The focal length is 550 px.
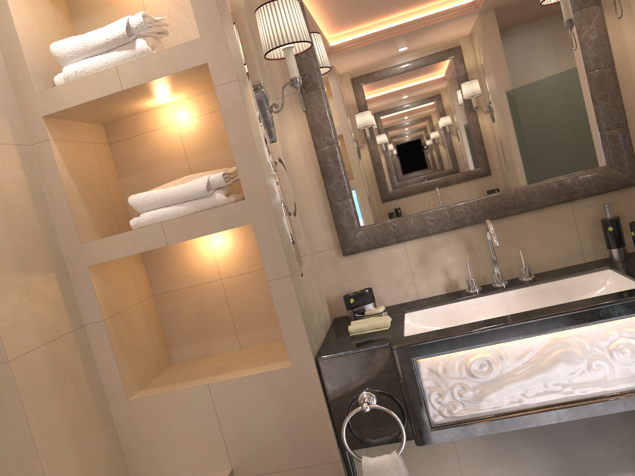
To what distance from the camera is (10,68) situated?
184 cm

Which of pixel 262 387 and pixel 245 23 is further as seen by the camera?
pixel 245 23

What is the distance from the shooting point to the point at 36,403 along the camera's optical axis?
63.4 inches

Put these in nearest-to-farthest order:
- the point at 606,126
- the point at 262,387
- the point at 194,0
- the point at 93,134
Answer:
the point at 194,0 → the point at 262,387 → the point at 606,126 → the point at 93,134

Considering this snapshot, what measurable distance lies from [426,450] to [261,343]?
788 millimetres

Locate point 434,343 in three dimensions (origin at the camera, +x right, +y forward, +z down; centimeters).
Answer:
(36, 167, 32)

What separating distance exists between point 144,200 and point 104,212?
0.28 m

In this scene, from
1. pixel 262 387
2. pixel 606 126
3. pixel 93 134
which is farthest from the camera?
pixel 93 134

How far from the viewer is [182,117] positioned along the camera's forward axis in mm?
2149

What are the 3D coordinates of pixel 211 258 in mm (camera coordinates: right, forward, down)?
(-426, 2202, 83)

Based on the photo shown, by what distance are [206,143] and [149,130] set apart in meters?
0.24

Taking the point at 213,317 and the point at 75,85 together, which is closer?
the point at 75,85

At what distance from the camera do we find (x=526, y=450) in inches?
84.0

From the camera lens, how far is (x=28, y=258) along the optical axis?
1721 millimetres

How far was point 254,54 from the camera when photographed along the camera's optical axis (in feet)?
6.60

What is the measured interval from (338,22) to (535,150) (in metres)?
0.89

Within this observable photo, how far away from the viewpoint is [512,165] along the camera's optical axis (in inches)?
81.5

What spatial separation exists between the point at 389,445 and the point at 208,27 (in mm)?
1701

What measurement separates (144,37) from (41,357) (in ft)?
3.53

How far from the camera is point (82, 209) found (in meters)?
1.93

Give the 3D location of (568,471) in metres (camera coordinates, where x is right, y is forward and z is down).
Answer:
(0.97, 2.12, 0.90)

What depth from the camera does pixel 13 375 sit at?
5.09 ft

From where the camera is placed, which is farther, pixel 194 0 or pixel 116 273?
pixel 116 273
